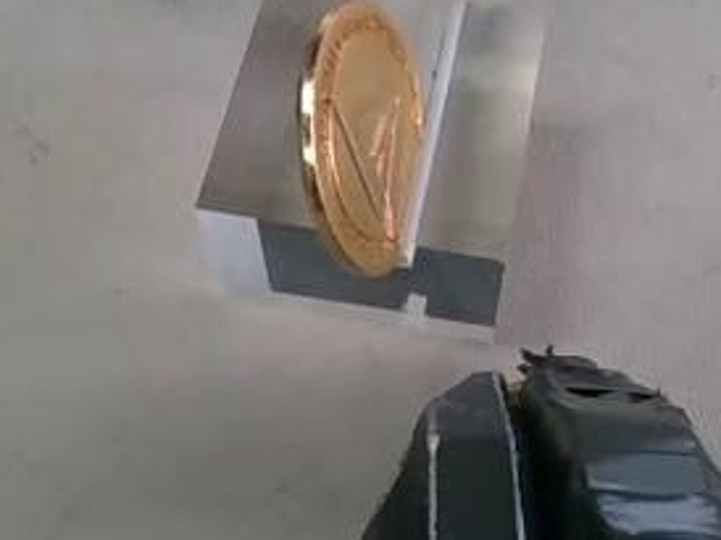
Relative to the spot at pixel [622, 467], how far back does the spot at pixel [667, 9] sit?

5.9 cm

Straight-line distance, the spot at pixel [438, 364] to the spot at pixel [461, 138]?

2.4 cm

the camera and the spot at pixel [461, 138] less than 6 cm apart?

no

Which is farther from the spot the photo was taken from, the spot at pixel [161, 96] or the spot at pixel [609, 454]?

the spot at pixel [161, 96]

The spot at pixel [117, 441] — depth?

10.8 cm

